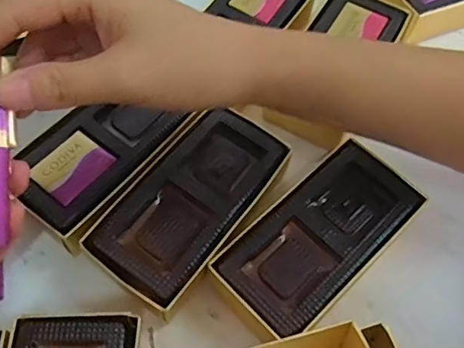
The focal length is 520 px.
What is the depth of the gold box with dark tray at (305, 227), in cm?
28.4
